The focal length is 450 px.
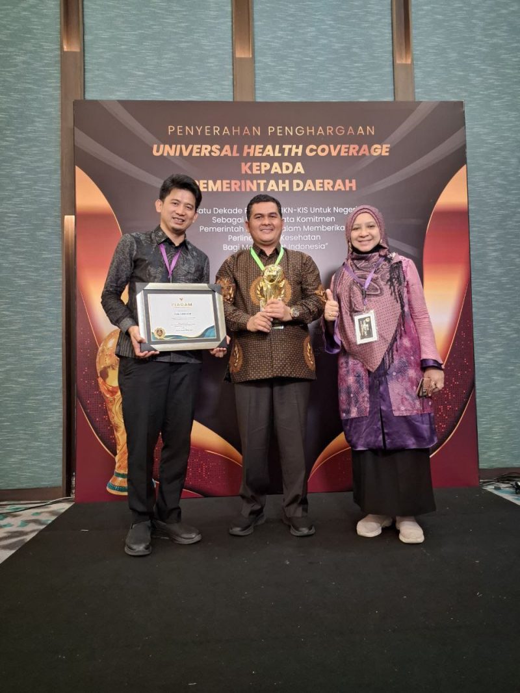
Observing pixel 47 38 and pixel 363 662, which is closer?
pixel 363 662

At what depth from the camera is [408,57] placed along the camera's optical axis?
3125mm

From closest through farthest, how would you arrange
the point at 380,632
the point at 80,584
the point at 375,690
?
the point at 375,690, the point at 380,632, the point at 80,584

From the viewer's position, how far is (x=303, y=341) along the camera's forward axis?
2.27 meters

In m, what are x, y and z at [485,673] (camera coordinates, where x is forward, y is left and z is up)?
(1.14, -0.58, -0.84)

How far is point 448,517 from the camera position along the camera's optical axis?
7.66 feet

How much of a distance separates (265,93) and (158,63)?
0.75 metres

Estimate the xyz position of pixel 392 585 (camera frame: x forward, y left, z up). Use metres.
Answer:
(1.62, -0.48, -0.87)

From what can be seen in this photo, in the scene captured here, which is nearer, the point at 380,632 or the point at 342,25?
the point at 380,632

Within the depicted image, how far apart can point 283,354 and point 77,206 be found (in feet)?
5.25

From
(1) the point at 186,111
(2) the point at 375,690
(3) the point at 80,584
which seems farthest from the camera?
(1) the point at 186,111

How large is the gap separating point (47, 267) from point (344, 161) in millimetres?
2055

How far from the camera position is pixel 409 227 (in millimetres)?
2871

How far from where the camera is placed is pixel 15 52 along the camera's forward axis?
2.97 m

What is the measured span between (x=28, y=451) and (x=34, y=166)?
6.15 feet

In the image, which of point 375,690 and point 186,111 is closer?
point 375,690

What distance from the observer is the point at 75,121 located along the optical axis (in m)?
2.72

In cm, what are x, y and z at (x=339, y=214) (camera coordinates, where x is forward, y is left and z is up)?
(284, -51, 84)

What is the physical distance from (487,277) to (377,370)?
5.34 ft

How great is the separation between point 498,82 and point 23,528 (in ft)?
13.8

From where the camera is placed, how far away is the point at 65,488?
2936 millimetres

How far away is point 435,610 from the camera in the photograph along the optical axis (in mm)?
1439

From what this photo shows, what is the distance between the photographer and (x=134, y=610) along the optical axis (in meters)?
1.49
